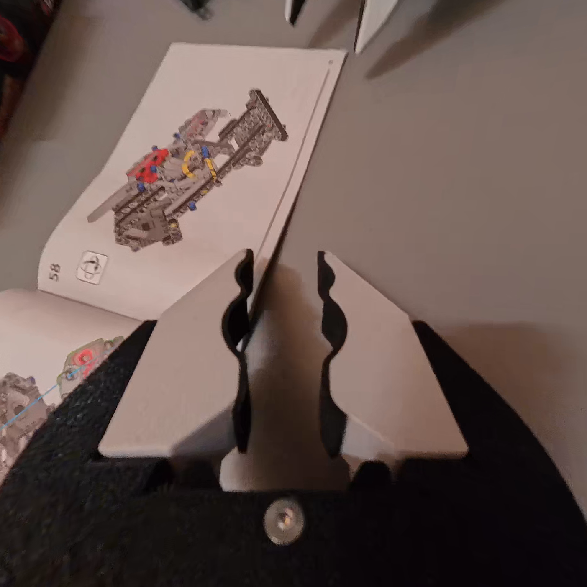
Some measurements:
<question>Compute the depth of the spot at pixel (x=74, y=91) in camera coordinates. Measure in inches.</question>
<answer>~9.5 inches</answer>
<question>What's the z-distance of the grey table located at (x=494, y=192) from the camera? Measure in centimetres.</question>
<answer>~16.3 centimetres</answer>
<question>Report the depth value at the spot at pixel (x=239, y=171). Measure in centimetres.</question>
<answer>~19.2 centimetres</answer>
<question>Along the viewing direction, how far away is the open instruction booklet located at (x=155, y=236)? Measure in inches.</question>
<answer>~7.3 inches</answer>
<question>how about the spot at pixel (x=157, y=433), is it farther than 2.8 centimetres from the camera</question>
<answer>yes</answer>
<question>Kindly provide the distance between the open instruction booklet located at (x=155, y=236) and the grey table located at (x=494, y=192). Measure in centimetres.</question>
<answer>~17.5 centimetres</answer>
